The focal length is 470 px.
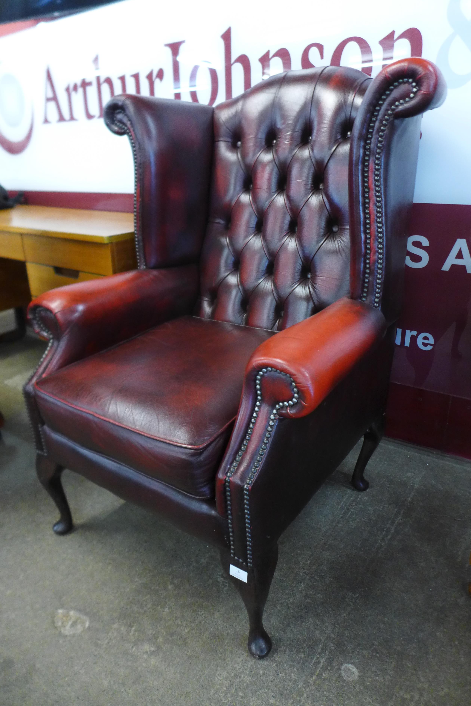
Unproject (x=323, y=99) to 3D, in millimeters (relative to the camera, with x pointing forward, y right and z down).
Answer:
(1292, 244, -700)

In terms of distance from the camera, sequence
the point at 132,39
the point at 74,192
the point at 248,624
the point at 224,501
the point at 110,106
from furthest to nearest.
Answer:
the point at 74,192, the point at 132,39, the point at 110,106, the point at 248,624, the point at 224,501

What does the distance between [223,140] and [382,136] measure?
0.70 metres

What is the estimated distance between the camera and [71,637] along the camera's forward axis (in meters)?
1.08

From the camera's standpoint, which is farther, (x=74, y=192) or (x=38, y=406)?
(x=74, y=192)

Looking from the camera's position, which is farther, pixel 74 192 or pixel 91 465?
pixel 74 192

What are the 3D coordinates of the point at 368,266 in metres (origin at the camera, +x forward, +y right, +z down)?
(1.09, 0.31, -0.20)

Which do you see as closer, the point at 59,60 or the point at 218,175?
the point at 218,175

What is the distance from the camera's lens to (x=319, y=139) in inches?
51.7

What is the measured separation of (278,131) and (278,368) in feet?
3.04

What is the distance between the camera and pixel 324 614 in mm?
1106

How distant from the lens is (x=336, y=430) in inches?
42.4

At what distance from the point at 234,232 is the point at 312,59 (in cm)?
62

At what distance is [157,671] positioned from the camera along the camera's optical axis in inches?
39.1

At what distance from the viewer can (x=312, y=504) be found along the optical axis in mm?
1459

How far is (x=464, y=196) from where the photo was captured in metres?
1.39

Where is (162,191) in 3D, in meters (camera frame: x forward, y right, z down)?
(1.45, -0.23, -0.50)

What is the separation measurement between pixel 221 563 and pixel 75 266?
3.97 ft

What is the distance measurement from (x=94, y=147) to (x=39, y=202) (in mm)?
609

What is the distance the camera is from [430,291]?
5.04 feet

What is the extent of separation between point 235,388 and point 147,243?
2.27ft

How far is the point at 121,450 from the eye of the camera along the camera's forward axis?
1.02m

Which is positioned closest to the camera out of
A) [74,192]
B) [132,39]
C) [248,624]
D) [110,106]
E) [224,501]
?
[224,501]
